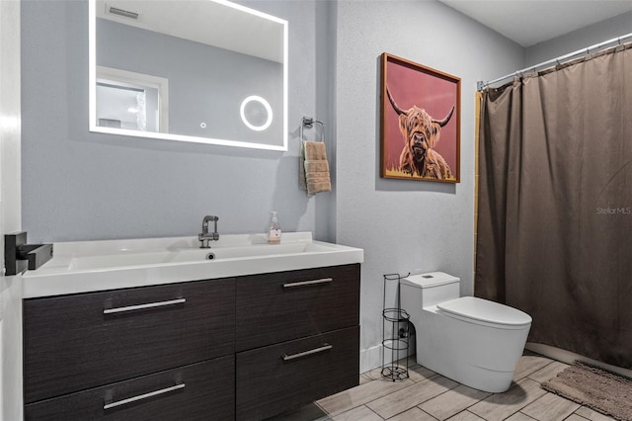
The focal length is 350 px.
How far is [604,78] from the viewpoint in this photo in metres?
2.26

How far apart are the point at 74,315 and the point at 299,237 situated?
117 cm

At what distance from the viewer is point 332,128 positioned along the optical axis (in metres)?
2.14

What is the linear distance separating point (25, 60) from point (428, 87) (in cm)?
227

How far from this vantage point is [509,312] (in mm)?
2086

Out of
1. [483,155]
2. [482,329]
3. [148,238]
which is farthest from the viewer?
[483,155]

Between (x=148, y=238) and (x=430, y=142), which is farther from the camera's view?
(x=430, y=142)

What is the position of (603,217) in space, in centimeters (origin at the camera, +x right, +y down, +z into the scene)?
(184, 5, 226)

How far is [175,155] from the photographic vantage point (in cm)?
171

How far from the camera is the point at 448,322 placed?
2129 millimetres

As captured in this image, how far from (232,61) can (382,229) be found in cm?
134

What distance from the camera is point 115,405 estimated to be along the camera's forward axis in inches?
44.6

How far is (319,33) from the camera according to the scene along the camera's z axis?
7.00 feet

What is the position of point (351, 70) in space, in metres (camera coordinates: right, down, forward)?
(0.21, -0.85, 2.16)

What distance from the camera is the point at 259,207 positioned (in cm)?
193

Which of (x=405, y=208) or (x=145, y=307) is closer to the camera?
(x=145, y=307)

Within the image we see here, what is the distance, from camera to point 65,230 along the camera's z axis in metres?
1.46

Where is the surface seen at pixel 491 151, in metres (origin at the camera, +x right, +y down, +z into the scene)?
(1.41, -0.47, 2.85)

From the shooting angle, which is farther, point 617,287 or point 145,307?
point 617,287

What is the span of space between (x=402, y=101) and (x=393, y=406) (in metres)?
1.85

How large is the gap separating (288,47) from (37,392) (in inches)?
74.3

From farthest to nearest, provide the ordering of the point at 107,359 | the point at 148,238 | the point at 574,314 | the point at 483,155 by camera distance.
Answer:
1. the point at 483,155
2. the point at 574,314
3. the point at 148,238
4. the point at 107,359

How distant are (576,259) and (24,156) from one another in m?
3.11
